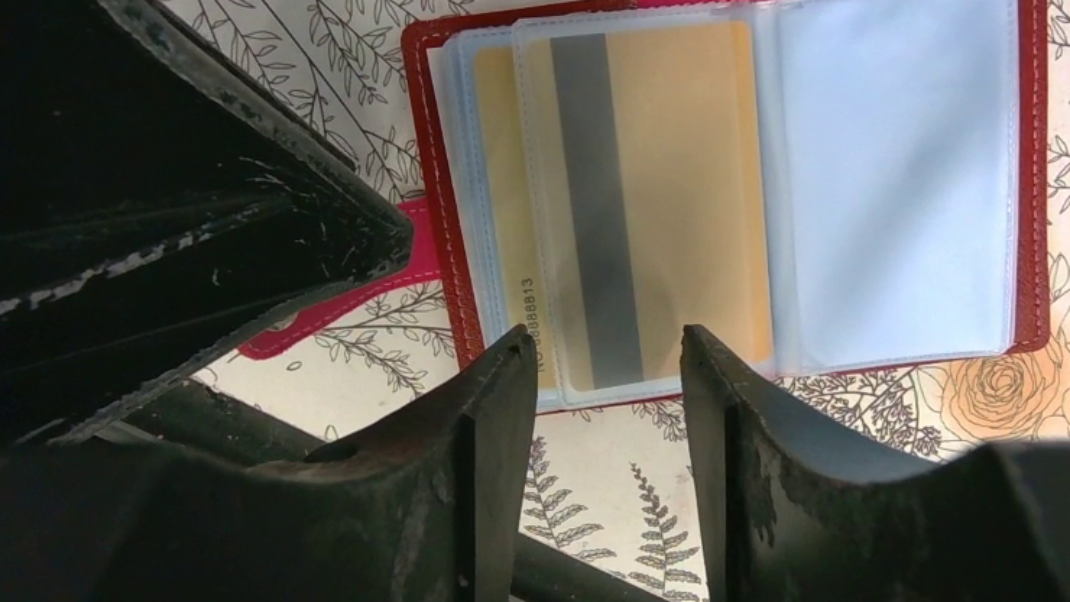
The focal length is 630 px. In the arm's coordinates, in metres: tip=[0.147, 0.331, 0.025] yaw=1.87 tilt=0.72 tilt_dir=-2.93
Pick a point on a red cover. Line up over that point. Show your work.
Red cover: at (424, 35)
Going straight down, the gripper lands at: (606, 329)
Gap right in the picture: about -0.043 m
Gap up in the picture: about 0.073 m
Picture right, in the arm's axes = (cos(yaw), sin(yaw)) = (cos(1.87), sin(1.87)) = (-0.295, 0.956)
Picture up, in the arm's axes = (-sin(yaw), cos(yaw)) = (-0.956, -0.295)
Move = gap right * picture right + gap up * picture up = -0.043 * (-0.295, 0.956) + 0.073 * (-0.956, -0.295) = (-0.057, -0.063) m
Goal = tip + move = (0.147, 0.331) + (-0.057, -0.063) = (0.090, 0.268) m
Distance to move = sqrt((-0.057)^2 + (-0.063)^2) = 0.085 m
Lined up to begin with (within 0.02 m)? 0.085 >= 0.02, so no
